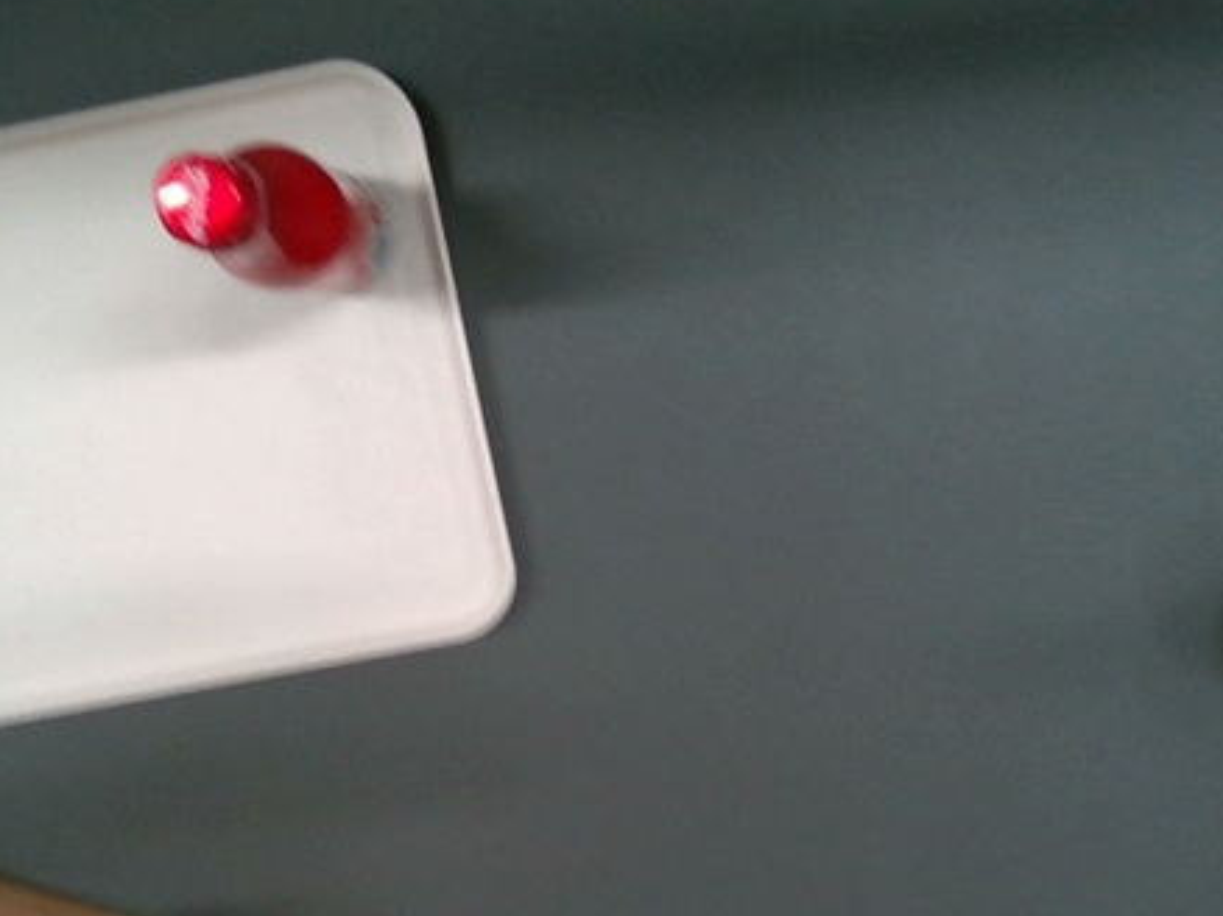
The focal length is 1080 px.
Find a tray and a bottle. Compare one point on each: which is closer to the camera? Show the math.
Tray: at (29, 464), depth ≈ 51.3 cm
Bottle: at (283, 224), depth ≈ 35.2 cm
Compare the depths: 35.2 < 51.3
Closer: bottle
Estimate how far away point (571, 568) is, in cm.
53.0
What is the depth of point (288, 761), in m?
0.556
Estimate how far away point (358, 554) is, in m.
0.525
